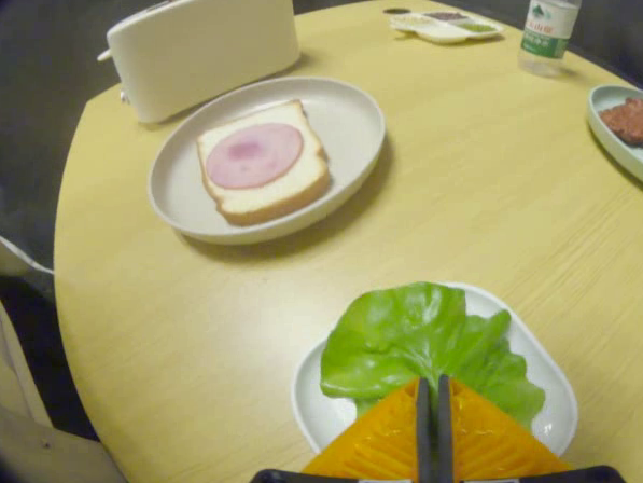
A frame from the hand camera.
farther from viewpoint the small flat tray located at column 447, row 26 vs the leafy greens located at column 415, row 340 - the small flat tray
measured distance the white toaster located at column 205, row 49 to the spot at column 383, row 105 - 23 cm
the white toaster located at column 205, row 49 distance to camera - 33 cm
viewer distance to the spot at column 531, row 120 - 31 cm
the small white tray located at column 555, row 388 compared to the round grey plate located at column 345, row 118, nearer - the small white tray
camera depth of the spot at column 447, row 90 - 37 cm
sensor-to-spot at column 571, row 369 distance - 17 cm
distance camera to the spot at column 539, row 199 - 25 cm
